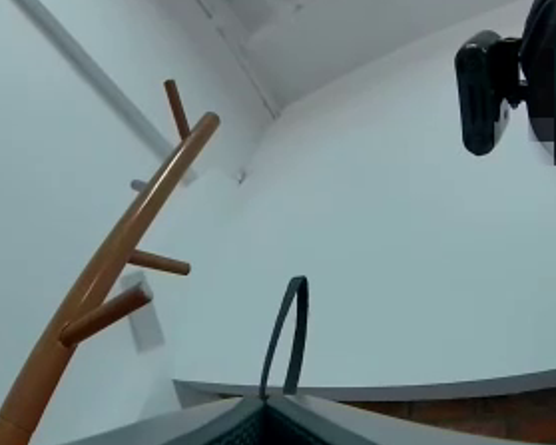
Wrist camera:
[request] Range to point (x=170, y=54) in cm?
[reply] Roughly 122.9 cm
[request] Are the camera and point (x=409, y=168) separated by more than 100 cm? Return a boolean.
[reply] False
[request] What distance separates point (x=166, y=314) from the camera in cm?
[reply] Roughly 75.3 cm
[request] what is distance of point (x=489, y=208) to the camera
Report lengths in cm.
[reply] Roughly 54.8 cm
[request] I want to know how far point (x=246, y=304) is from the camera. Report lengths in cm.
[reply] Roughly 75.1 cm
